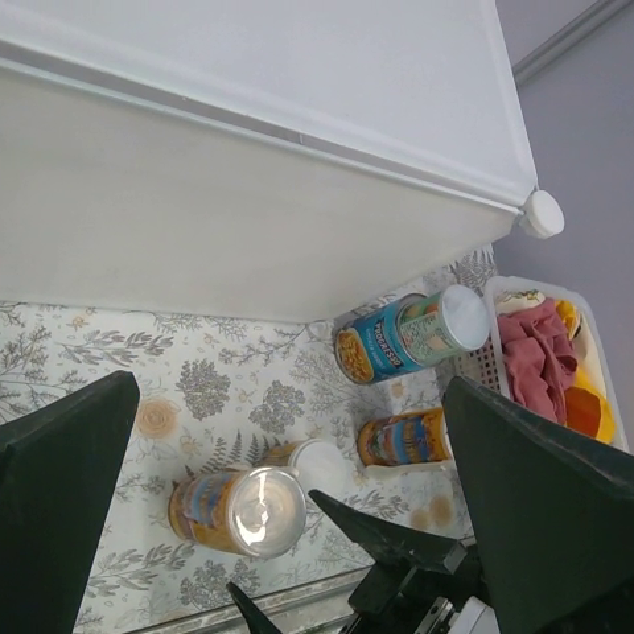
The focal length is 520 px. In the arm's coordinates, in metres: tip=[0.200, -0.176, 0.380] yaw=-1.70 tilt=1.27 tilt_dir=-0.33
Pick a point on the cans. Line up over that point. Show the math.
Cans: pixel (247, 510)
Where the gripper would land: (60, 465)
Offset right in the image ≈ 0.109 m
Offset up in the image ≈ -0.036 m
Image right, in the arm's axes = (cos(yaw), sin(yaw)) = (cos(-1.70), sin(-1.70)) = (-0.129, -0.992)
Image up, in the arm's axes = (-sin(yaw), cos(yaw)) = (0.992, -0.129)
Move = offset right × image right + offset up × image up = 0.109 × (-0.129, -0.992) + (-0.036) × (0.992, -0.129) = (-0.050, -0.103) m
New position = tip + move = (0.200, -0.176) + (-0.050, -0.103) = (0.150, -0.279) m
Length of the move = √((-0.050)² + (-0.103)²) = 0.114 m
Lined up before moving (within 0.02 m)? 0.114 ≥ 0.02, so no
